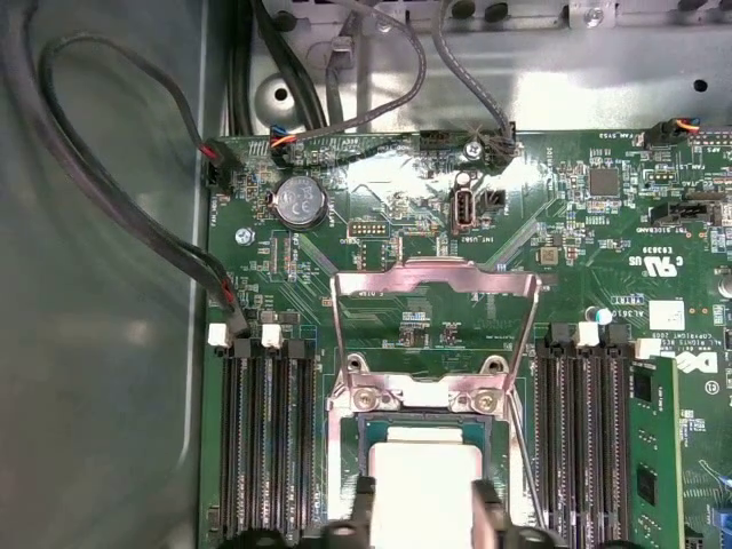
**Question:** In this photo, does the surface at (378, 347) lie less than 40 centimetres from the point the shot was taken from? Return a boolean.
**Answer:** True

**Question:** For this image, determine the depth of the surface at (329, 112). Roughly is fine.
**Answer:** Approx. 20 centimetres.

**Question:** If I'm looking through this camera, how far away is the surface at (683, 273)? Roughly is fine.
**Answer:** Approx. 18 centimetres.

